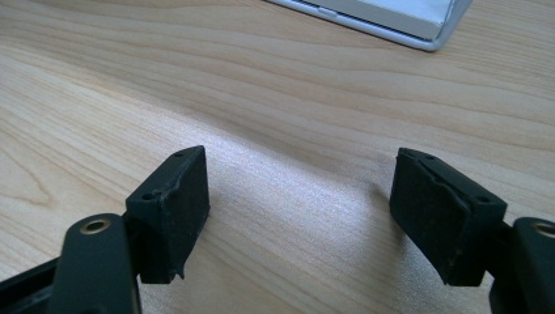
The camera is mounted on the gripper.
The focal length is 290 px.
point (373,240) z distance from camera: 0.100 meters.
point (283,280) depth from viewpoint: 0.093 meters.
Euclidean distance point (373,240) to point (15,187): 0.136 meters.
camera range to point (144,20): 0.155 meters.
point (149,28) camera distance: 0.152 meters.
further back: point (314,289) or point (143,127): Point (143,127).
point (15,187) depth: 0.109 meters.
